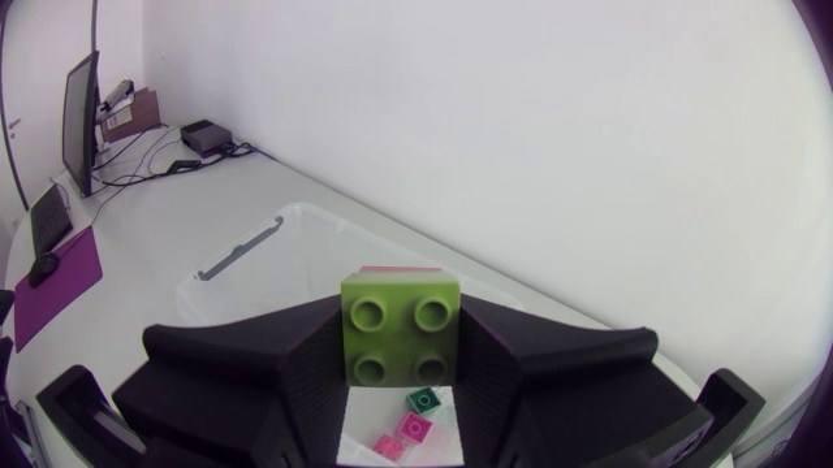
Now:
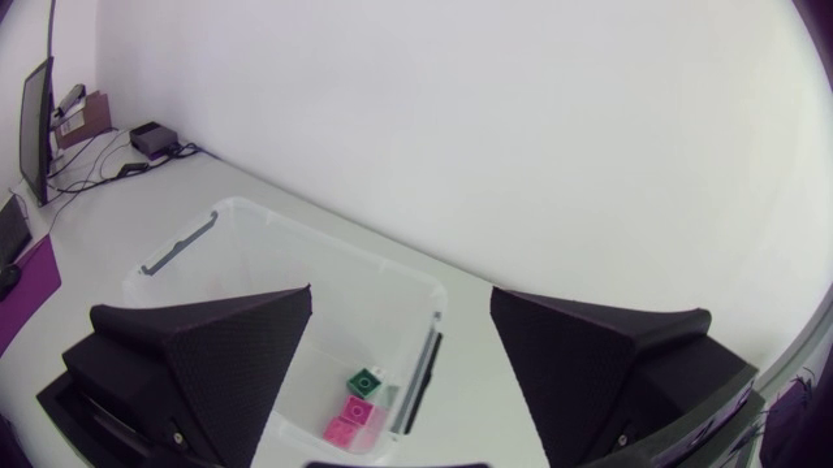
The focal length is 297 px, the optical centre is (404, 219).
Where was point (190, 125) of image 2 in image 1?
[243, 124]
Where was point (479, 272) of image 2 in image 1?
[542, 288]
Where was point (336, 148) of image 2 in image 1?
[402, 155]
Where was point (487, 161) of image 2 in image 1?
[558, 176]
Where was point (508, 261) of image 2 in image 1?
[570, 279]
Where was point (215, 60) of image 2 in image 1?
[272, 60]
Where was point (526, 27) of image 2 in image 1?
[598, 40]
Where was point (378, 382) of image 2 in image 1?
[437, 401]
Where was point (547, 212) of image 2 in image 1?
[613, 230]
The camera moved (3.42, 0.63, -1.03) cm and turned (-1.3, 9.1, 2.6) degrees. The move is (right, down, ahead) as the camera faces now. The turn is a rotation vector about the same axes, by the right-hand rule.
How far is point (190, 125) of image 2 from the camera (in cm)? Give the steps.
Match in image 1: (243, 124)
Lens distortion: too large to triangulate
Depth ≈ 72.5 cm
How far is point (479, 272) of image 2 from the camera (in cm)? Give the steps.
Match in image 1: (542, 288)
Lens distortion: too large to triangulate
Depth ≈ 56.0 cm
